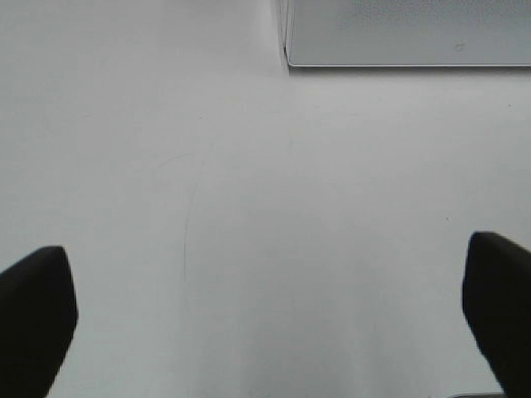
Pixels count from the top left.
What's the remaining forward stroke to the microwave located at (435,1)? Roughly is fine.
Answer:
About 39 centimetres
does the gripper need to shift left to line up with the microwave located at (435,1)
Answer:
No
